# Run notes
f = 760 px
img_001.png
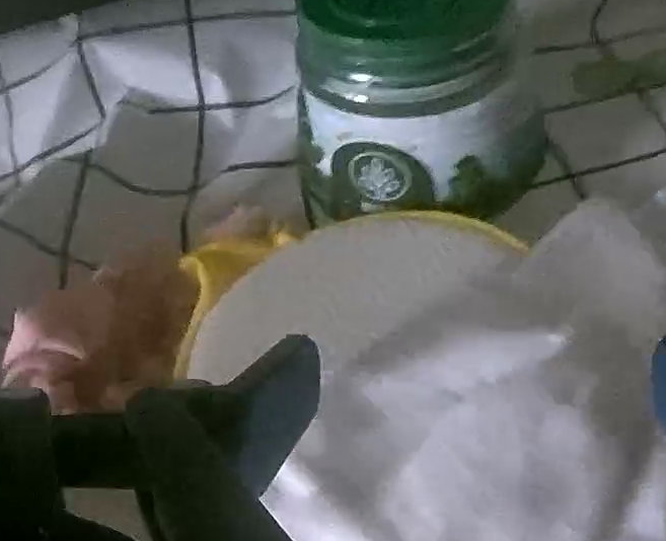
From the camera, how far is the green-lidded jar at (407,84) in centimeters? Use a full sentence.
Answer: The green-lidded jar at (407,84) sits 20.5 cm from the camera.
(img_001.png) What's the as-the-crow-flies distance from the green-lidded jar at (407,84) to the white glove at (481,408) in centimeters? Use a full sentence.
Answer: The direct distance between the green-lidded jar at (407,84) and the white glove at (481,408) works out to 9.2 cm.
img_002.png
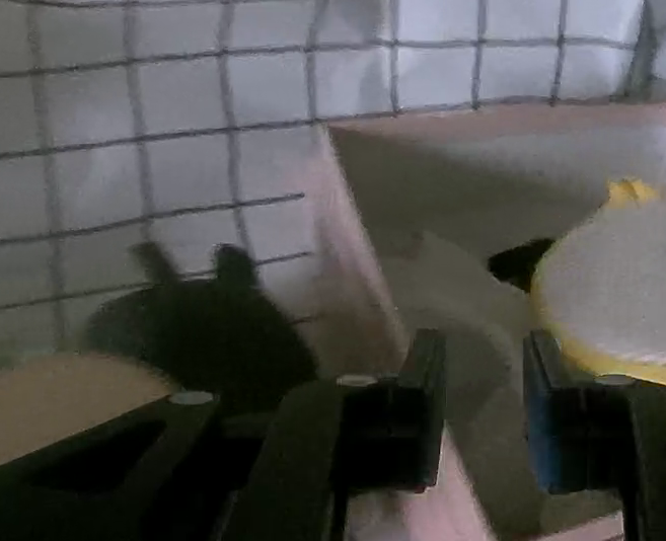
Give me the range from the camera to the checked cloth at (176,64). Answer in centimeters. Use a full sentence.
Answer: Relative to the camera, the checked cloth at (176,64) sits at a depth of 35.5 cm.
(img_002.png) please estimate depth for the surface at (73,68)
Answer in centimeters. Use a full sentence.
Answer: The camera is separated from the surface at (73,68) by 33.7 cm.
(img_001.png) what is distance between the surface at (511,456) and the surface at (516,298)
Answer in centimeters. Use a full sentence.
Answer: A string stretched from the surface at (511,456) to the surface at (516,298) would measure 4.1 cm.
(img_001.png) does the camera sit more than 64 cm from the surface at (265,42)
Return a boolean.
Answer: false
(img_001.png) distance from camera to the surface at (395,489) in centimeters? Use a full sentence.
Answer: The estimated depth of the surface at (395,489) from the camera is 16.0 cm.
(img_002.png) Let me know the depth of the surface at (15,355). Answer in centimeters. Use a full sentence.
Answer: The surface at (15,355) has a depth from the camera of 31.4 cm.
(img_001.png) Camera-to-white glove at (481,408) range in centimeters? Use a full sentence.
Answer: From where the picture was taken, the white glove at (481,408) is about 16.5 cm away.
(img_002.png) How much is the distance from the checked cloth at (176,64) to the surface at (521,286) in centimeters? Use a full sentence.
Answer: A straight line from the checked cloth at (176,64) to the surface at (521,286) would be 19.3 cm long.
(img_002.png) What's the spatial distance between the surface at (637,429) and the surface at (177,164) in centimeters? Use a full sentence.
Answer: Between the surface at (637,429) and the surface at (177,164), the distance is 30.6 cm.
